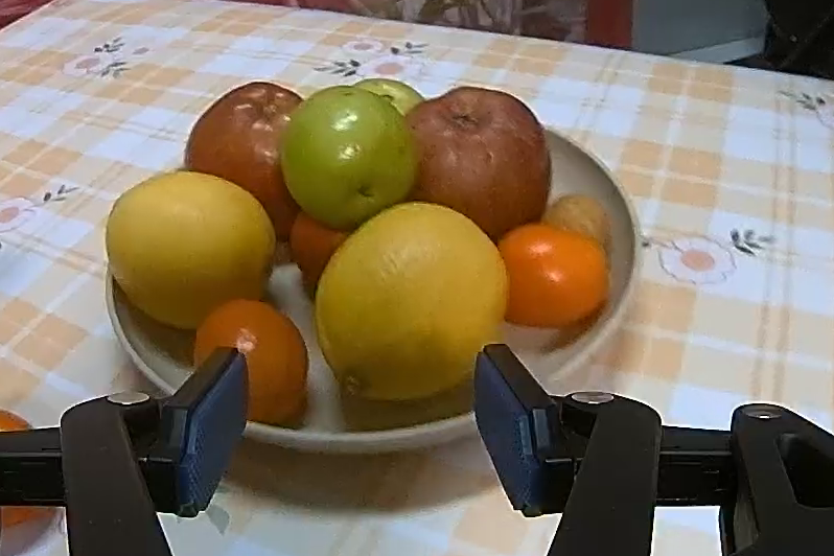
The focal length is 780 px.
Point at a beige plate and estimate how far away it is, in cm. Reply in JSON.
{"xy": [365, 437], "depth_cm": 20.5}
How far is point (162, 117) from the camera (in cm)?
43.7
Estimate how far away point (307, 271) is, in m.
0.281
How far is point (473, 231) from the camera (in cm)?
23.5
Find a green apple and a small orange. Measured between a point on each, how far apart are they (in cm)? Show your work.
Green apple: pixel (347, 149), depth ≈ 24.9 cm
Small orange: pixel (254, 328), depth ≈ 23.5 cm
Difference across the image ≈ 6.2 cm
Depth difference = 24.9 - 23.5 = 1.4 cm
Distance = √(difference across the image² + depth difference²) = √(6.2² + 1.4²) = 6.4 cm
